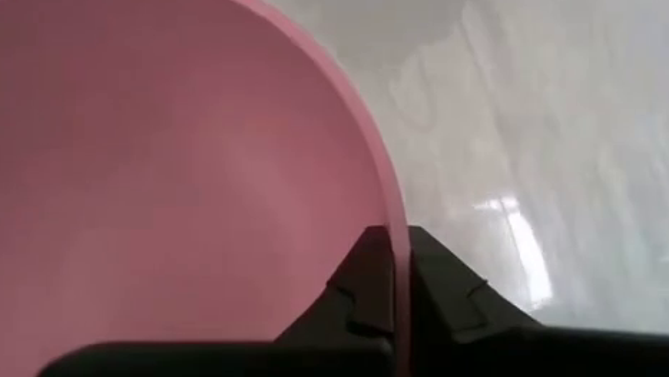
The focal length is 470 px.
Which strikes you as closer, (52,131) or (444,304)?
(444,304)

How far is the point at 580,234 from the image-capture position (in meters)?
0.15

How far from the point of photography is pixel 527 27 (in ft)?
0.55

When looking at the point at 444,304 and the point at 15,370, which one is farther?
the point at 15,370

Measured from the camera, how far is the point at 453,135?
0.533ft

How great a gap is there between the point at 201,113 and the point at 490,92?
0.324 ft

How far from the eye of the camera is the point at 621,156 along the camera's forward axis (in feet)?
0.49

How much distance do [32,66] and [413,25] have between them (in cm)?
12.5

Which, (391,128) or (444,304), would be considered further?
(391,128)

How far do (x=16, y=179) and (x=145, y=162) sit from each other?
37 mm

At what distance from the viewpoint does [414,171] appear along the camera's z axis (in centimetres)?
16.2

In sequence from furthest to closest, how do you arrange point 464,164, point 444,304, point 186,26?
point 464,164, point 186,26, point 444,304

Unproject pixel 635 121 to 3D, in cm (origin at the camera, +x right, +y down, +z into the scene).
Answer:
(10.0, -2.2, 15.2)

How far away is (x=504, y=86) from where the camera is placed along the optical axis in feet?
0.54

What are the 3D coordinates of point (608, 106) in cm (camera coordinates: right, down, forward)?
(9.2, -2.8, 15.5)

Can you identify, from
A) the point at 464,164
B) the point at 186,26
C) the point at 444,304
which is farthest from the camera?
the point at 464,164

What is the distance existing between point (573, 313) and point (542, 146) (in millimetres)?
54

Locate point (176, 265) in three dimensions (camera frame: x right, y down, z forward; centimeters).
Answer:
(-4.8, 2.3, 14.3)

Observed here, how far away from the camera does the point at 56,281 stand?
143mm

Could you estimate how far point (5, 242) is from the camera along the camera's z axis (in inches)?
5.44

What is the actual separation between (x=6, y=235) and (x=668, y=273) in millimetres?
199

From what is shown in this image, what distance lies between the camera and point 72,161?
0.461 feet

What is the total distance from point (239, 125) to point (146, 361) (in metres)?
0.10
